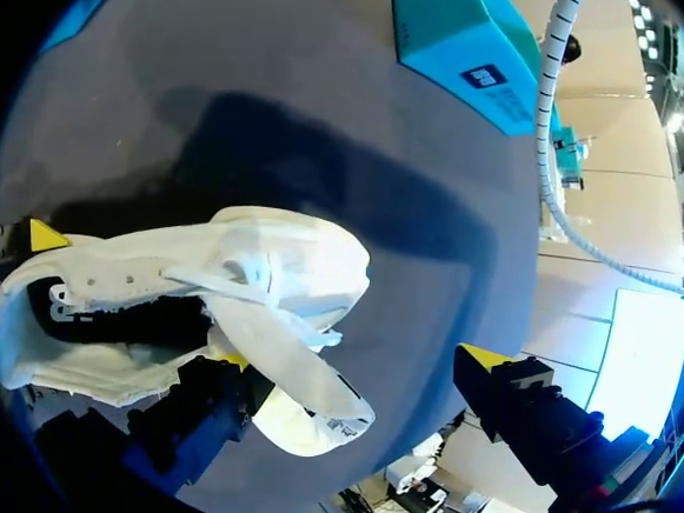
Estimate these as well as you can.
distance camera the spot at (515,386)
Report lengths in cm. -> Roughly 5.9 centimeters
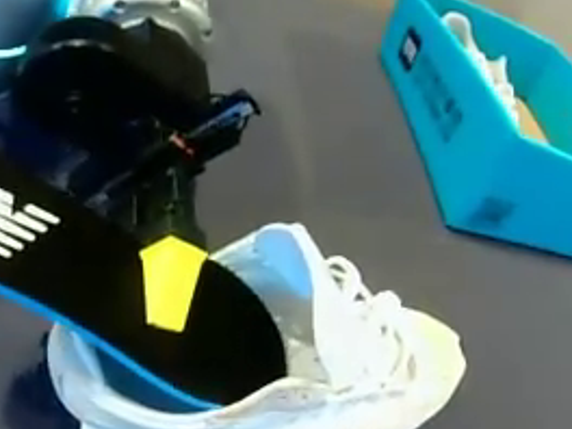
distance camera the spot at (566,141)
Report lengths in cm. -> Roughly 63.9 centimeters
